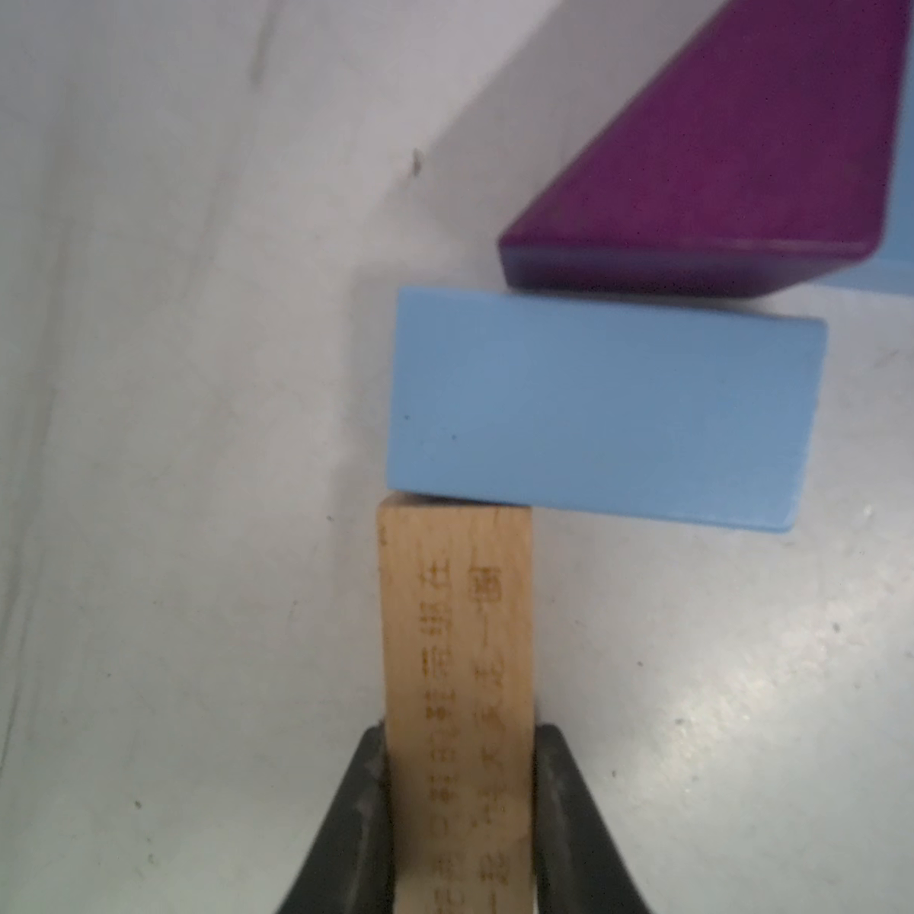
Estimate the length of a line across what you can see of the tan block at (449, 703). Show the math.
Real size ≈ 2.3 cm
Edge pixels: (384, 704), (533, 702)
Apparent size = √((533 − 384)² + (704 − 702)²) = 149 px
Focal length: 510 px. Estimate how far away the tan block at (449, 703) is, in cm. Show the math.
Distance from the camera = focal length × real size ÷ apparent size = 510 × 2.3 ÷ 149 = 7.9 cm
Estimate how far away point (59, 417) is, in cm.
9.4
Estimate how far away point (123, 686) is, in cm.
10.1
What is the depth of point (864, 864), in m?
0.091
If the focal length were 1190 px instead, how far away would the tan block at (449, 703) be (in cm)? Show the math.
Distance from the camera = focal length × real size ÷ apparent size = 1190 × 2.3 ÷ 149 = 18.4 cm
